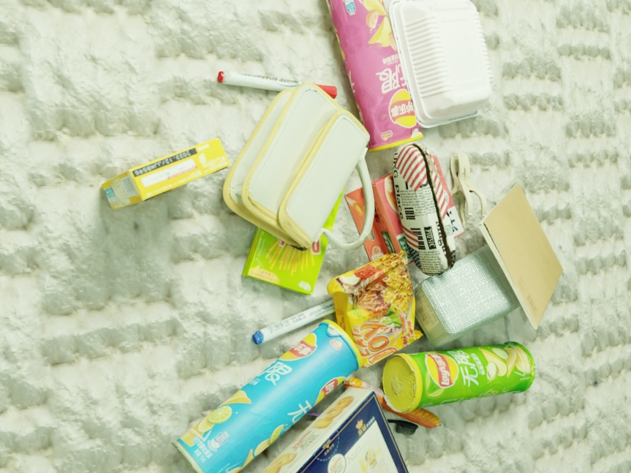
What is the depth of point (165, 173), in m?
0.636
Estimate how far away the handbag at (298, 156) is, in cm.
76.6
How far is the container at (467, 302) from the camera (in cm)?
86.7
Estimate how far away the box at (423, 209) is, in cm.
81.6
